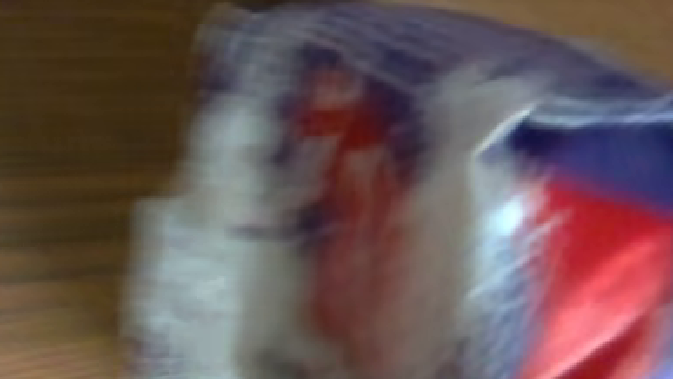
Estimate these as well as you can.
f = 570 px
Operator: What distance separates point (25, 275) from the camera? [cm]
Robot: That's 14.0 centimeters.
Operator: How much distance separates the camera from point (232, 77)? [cm]
Robot: 13.8 centimeters, roughly.
Operator: Need depth of point (590, 18) from the camera. [cm]
Robot: Somewhere near 18.5 centimeters.
Operator: Roughly how far is point (91, 89) from point (25, 275) in the actual scene? [cm]
Robot: I'd say 5.0 centimeters.
Operator: What is the true 3D distance from point (195, 82) to point (275, 11)? [cm]
Robot: Estimated: 2.7 centimeters.
Operator: Can you tell if point (91, 89) is more than 6.6 centimeters away from the camera?
Robot: Yep.
